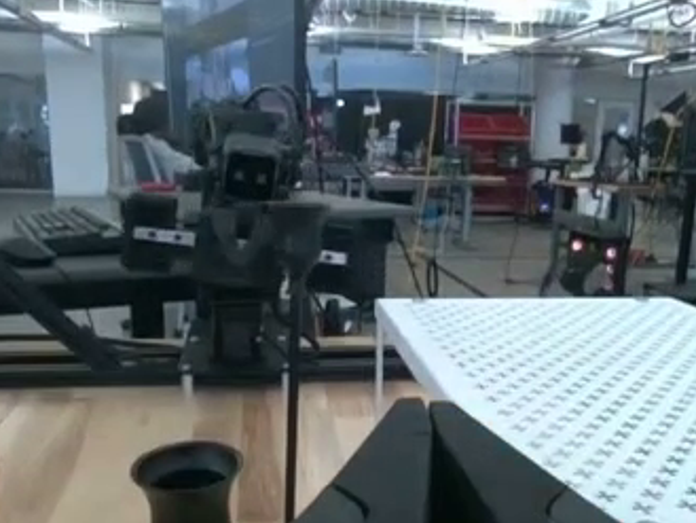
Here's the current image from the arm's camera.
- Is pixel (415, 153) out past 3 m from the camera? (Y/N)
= Y
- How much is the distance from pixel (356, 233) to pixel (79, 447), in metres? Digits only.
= 0.71
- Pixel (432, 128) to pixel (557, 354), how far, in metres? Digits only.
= 4.43
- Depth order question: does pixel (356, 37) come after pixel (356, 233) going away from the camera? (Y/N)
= Y
